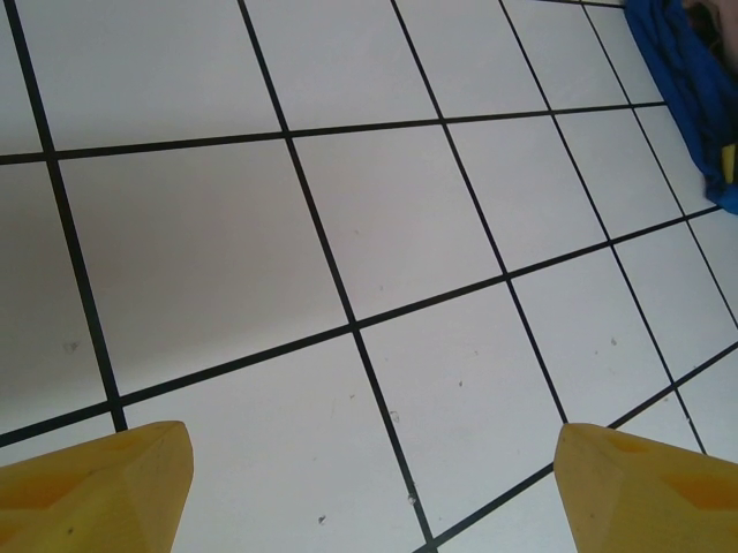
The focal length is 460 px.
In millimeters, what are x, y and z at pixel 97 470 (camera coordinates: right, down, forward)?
(-42, 30, 70)

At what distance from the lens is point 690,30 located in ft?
1.240

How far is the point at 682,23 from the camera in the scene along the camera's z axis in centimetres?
38.0

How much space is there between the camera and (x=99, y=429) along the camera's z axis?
0.519 ft

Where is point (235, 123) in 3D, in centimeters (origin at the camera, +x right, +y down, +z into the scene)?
(-6.2, -7.3, 21.4)

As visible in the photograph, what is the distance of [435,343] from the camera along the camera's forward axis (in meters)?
0.225

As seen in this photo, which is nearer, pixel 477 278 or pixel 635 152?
pixel 477 278

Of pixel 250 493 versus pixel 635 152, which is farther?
pixel 635 152

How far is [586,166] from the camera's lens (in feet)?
1.042

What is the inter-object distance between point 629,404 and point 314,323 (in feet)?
0.651

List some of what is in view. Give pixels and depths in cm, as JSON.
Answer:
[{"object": "blue shirt", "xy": [692, 81], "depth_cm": 37.6}]

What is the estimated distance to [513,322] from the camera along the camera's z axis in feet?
0.819

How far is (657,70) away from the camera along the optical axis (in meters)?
0.388

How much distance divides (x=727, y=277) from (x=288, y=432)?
1.184 feet

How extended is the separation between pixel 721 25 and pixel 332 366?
440 millimetres

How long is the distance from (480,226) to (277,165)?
118 millimetres

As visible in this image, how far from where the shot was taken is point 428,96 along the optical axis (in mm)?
273

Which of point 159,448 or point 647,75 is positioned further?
point 647,75
